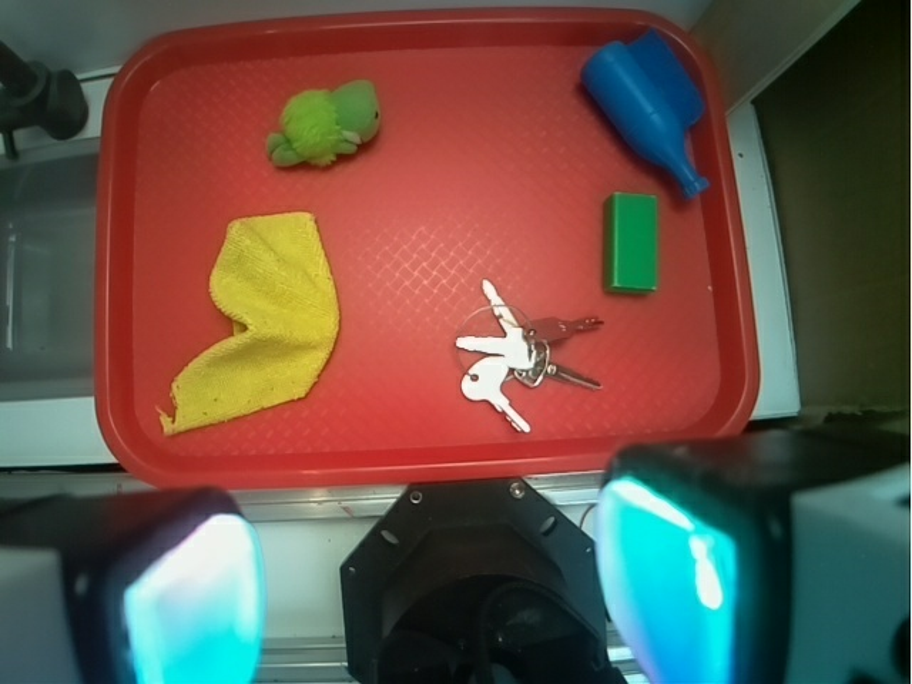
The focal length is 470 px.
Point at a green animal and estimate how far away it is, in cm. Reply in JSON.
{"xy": [325, 123], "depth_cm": 27.8}
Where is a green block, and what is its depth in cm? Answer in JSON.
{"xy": [630, 242], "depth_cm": 29.2}
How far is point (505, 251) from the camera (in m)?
0.302
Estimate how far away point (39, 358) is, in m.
0.289
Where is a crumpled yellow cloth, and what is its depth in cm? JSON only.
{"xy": [262, 322], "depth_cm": 26.9}
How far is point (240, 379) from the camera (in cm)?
28.2
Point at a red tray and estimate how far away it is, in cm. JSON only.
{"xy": [429, 426], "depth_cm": 29.0}
